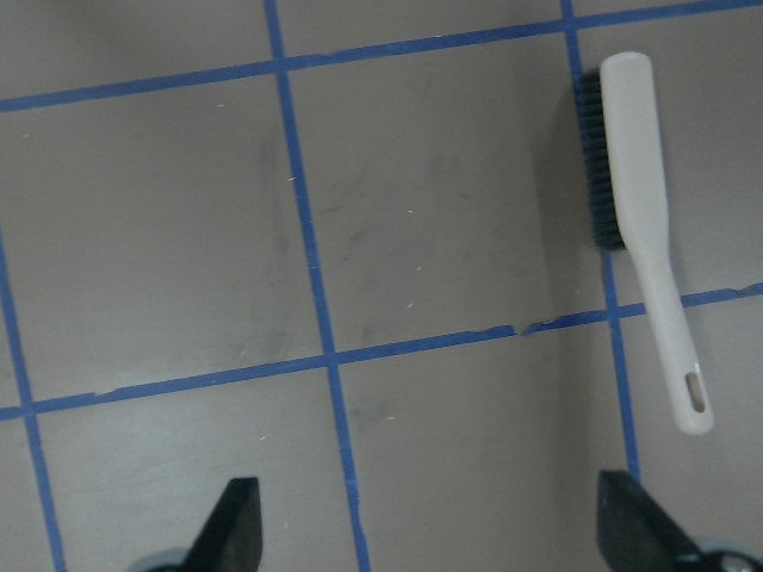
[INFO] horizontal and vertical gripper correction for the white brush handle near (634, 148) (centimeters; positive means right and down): (17.2, -13.5)
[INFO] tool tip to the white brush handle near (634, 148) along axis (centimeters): 26.7
